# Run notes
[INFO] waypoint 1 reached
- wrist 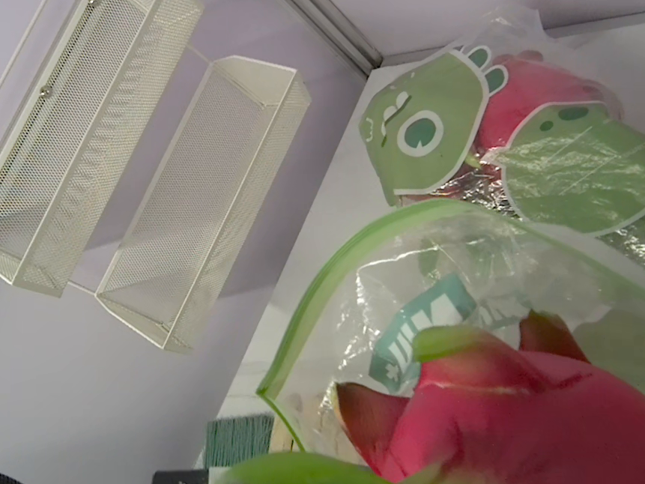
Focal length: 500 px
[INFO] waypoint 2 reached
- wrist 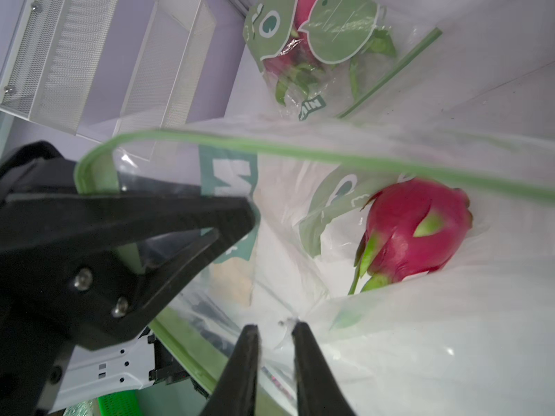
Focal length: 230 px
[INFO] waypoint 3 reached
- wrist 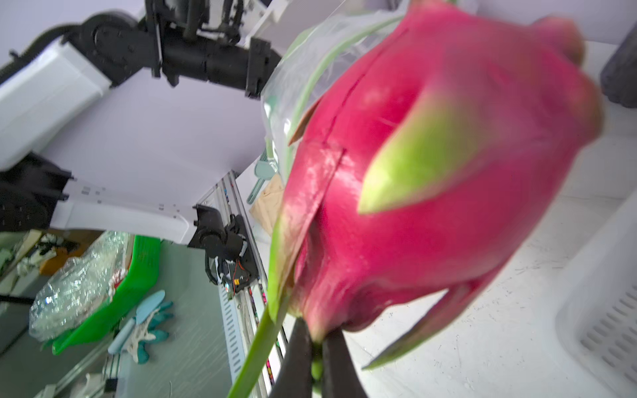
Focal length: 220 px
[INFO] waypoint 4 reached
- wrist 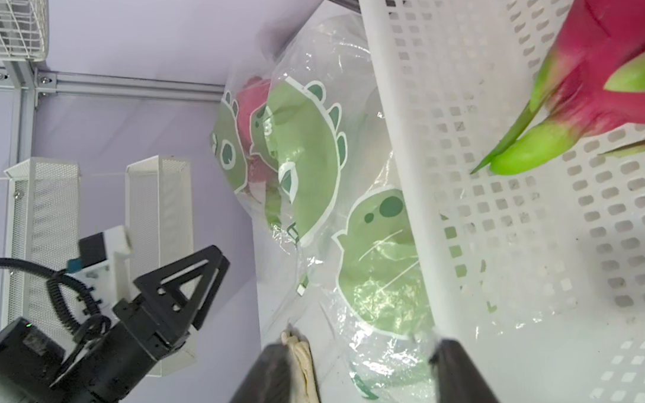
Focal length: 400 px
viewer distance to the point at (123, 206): 80.6 cm.
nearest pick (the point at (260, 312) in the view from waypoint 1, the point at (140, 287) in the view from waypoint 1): The point at (140, 287) in the view from waypoint 1.
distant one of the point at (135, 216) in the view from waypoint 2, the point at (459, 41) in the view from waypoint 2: The point at (459, 41) in the view from waypoint 2.
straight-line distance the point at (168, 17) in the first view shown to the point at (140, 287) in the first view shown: 30.7 cm.
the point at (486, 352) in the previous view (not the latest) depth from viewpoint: 27.4 cm.
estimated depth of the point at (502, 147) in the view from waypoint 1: 46.5 cm.
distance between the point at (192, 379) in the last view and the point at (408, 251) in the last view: 67.9 cm.
